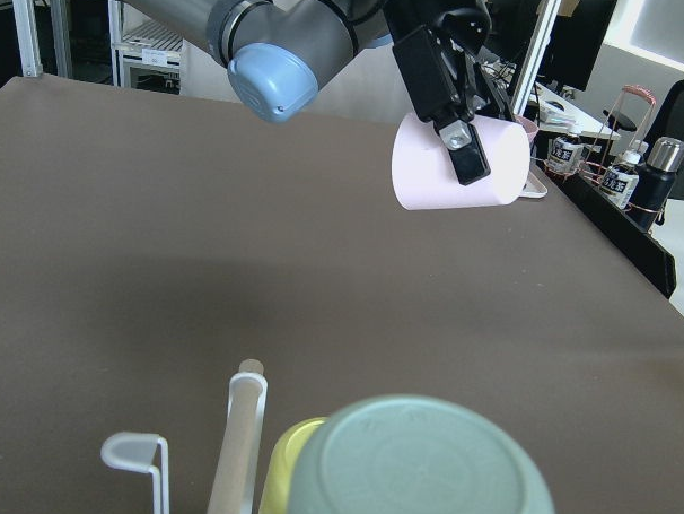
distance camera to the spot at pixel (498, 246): 84.5 centimeters.
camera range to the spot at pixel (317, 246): 75.8 centimeters.
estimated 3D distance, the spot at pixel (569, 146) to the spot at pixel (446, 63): 92.5 centimeters.
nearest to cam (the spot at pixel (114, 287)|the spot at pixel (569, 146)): The spot at pixel (114, 287).
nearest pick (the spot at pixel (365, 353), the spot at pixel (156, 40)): The spot at pixel (365, 353).
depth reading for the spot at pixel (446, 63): 35.8 centimeters.
